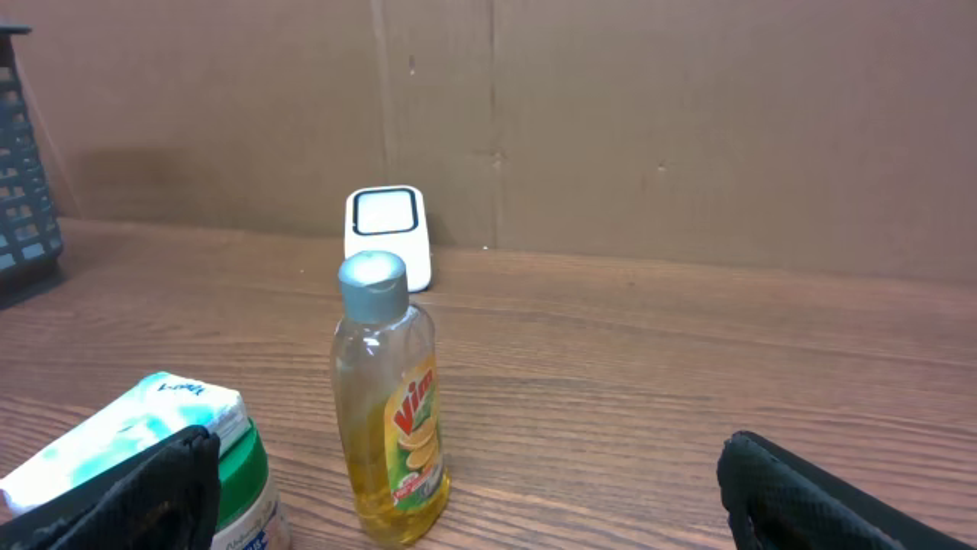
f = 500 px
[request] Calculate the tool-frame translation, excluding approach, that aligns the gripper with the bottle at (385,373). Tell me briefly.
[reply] Go 4.7 centimetres to the left and 6.9 centimetres down.
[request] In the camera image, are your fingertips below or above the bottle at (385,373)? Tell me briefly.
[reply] In the camera image, the fingertips are below the bottle at (385,373).
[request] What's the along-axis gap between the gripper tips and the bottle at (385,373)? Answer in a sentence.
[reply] The approach-axis offset between the TCP and the bottle at (385,373) is 12.1 centimetres.
